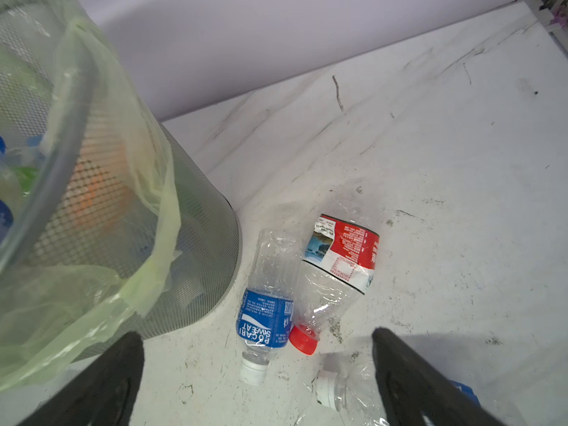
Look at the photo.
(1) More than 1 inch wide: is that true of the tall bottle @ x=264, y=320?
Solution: Yes
